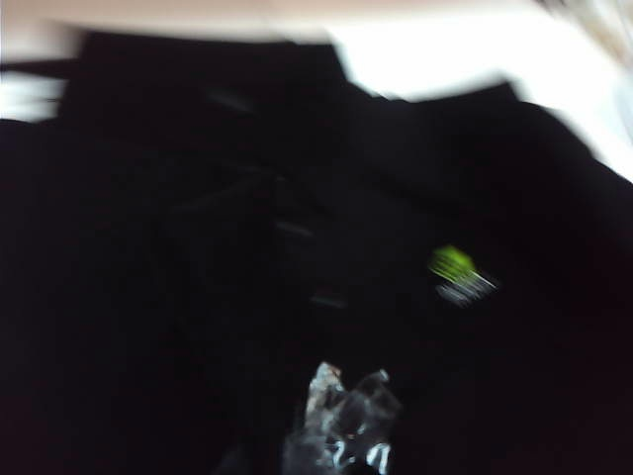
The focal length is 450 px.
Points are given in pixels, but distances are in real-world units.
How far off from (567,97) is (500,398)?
15.04 inches

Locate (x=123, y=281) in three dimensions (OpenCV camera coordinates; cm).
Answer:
(-9.6, 2.0, 21.4)

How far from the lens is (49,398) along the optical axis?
18.0 centimetres

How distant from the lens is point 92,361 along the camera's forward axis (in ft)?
0.63

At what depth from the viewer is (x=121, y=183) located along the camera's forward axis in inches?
9.32

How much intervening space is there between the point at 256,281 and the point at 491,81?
34.0cm

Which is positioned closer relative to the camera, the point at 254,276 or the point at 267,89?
the point at 254,276

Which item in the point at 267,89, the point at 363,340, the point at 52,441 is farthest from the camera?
the point at 267,89

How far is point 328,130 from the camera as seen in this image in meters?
0.32

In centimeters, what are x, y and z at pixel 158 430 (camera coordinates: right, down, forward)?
(-6.4, 7.4, 17.4)

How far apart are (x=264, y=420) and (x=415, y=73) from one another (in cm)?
31.8

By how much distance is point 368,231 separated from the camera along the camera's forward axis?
27.3 centimetres

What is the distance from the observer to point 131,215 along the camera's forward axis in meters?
0.23

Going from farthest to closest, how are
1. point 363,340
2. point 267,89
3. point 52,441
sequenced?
point 267,89 → point 363,340 → point 52,441

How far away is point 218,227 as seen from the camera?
0.23 m

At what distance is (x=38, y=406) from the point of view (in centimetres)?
17.7

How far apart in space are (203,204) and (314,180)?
70 millimetres

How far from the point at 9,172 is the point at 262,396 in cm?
16.1

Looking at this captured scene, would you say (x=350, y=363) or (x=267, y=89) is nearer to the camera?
(x=350, y=363)

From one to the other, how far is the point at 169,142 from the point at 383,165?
0.14 meters

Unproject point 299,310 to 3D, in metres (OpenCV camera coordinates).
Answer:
(-0.013, 0.036, 0.226)

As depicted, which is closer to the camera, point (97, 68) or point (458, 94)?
point (97, 68)

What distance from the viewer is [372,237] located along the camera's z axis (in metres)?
0.27
